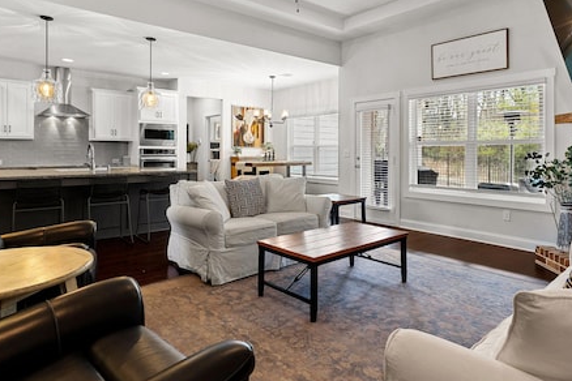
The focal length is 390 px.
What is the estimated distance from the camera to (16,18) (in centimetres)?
422

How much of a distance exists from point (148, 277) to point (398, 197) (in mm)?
3689

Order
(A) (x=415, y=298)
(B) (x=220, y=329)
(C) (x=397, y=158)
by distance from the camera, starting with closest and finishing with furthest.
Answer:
(B) (x=220, y=329)
(A) (x=415, y=298)
(C) (x=397, y=158)

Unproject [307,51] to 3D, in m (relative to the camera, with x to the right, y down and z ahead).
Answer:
(0.33, -2.16, 5.86)

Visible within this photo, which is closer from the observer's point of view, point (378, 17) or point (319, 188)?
point (378, 17)

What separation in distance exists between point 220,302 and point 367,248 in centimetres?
117

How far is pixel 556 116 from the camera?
3.83 m

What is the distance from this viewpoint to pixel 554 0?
352 cm

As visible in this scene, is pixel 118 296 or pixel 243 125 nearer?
pixel 118 296

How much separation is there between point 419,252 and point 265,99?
5.69 metres

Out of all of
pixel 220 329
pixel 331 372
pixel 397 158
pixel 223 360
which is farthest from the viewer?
pixel 397 158

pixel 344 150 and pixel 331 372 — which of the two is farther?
pixel 344 150

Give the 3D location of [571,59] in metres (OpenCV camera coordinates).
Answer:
(2.76, -1.27, 3.62)

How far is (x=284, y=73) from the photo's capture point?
7.06m

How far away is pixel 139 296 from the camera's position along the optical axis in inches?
64.2

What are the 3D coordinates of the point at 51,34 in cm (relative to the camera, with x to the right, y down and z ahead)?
(-291, -195, 476)

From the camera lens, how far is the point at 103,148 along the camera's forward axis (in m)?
7.20

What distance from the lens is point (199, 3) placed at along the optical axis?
4.56 m

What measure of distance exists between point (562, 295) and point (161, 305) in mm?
2596

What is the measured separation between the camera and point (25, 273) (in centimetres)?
169

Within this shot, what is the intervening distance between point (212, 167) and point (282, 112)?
2.00 meters

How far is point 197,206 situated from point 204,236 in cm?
37

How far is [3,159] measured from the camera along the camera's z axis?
628 centimetres
